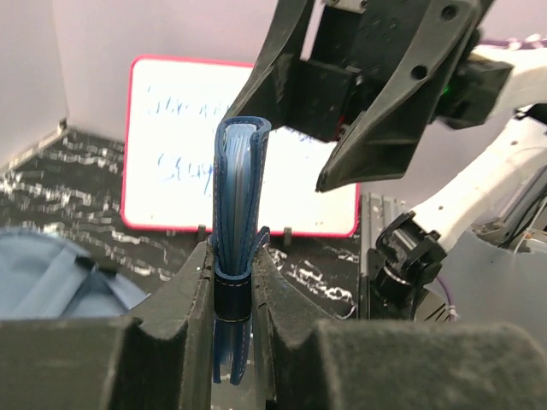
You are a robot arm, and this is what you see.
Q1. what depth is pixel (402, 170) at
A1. 240 mm.

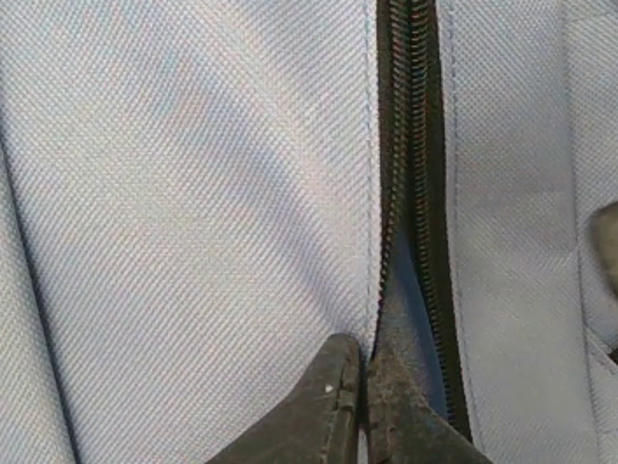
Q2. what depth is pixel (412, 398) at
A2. 106 mm.

